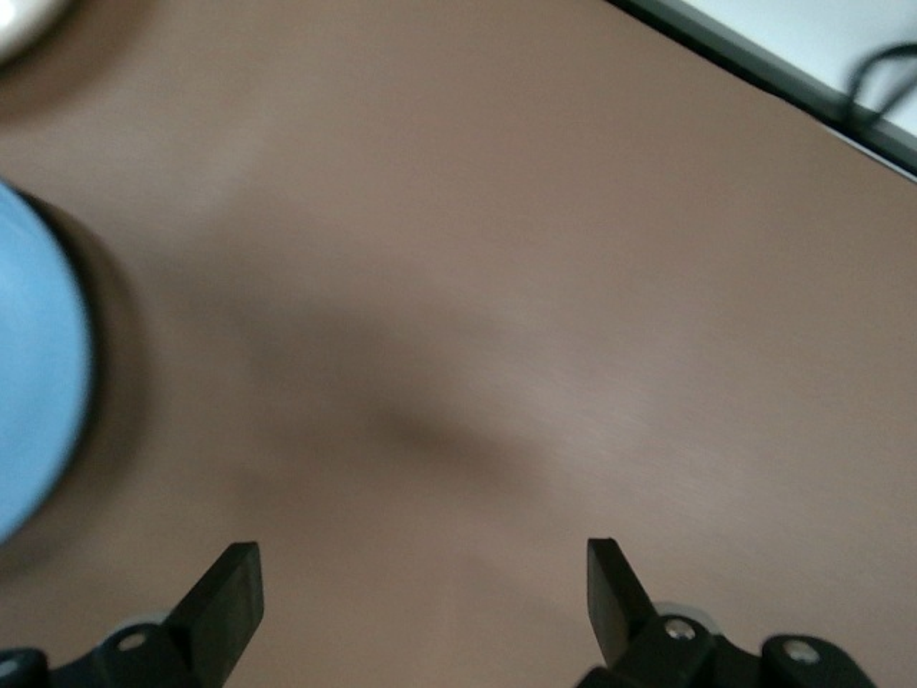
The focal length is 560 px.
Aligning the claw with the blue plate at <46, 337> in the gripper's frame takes 183 mm left and 53 mm up.
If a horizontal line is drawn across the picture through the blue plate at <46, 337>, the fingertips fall below it.
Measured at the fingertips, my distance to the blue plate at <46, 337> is 216 mm.
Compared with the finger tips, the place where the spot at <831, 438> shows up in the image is higher.
